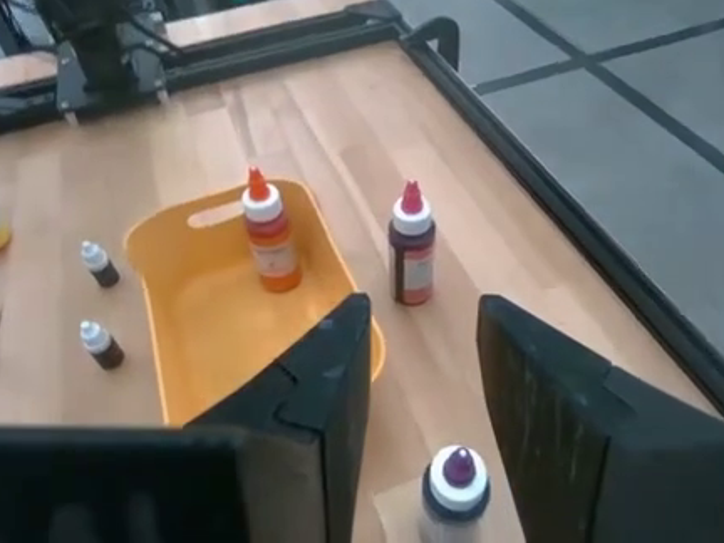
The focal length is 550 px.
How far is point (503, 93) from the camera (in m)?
2.125
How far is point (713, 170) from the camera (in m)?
1.738
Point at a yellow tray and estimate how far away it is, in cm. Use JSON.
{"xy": [227, 325], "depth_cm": 43.4}
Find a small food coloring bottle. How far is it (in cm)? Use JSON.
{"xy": [267, 223], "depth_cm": 40.3}
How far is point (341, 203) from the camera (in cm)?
53.2
